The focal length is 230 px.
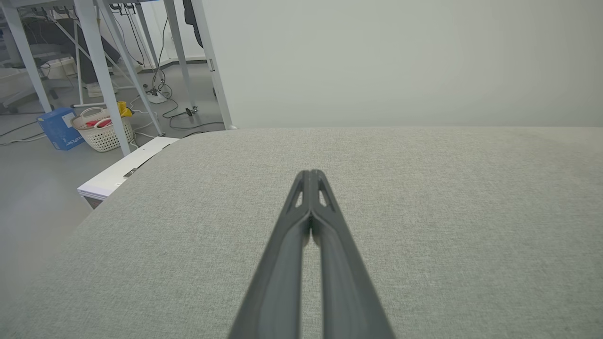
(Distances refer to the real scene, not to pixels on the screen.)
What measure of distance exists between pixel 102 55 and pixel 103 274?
3.164 ft

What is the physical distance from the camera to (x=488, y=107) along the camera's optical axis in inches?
23.43

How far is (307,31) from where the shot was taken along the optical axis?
0.565 m

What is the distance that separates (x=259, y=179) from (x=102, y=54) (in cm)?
95.5

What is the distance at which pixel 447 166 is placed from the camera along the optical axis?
0.322m

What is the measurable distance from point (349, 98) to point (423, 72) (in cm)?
19.4

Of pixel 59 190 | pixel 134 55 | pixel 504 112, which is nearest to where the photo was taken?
pixel 504 112

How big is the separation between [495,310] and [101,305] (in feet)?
1.146

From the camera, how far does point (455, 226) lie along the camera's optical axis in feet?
0.789

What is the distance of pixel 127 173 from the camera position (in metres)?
0.715

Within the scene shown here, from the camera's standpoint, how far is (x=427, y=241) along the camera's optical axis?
9.06 inches

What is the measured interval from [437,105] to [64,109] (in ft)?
6.138

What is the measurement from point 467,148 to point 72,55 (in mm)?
2764

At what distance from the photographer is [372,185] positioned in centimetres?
30.0

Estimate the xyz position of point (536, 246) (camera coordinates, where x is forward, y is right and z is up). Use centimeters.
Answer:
(21.4, 23.3, -8.4)

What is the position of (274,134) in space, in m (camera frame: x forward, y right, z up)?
(0.454, -0.051, 0.054)

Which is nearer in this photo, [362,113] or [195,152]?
[195,152]

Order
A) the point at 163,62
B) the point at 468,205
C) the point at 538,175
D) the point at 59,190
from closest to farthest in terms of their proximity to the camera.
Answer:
the point at 468,205 < the point at 538,175 < the point at 59,190 < the point at 163,62

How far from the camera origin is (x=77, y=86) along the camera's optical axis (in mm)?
2015

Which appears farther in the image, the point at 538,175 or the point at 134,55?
the point at 134,55

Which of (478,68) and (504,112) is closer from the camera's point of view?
(478,68)

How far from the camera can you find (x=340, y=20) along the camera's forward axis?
0.539 meters

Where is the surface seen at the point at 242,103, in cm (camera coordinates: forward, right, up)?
(72.1, -18.4, 18.4)
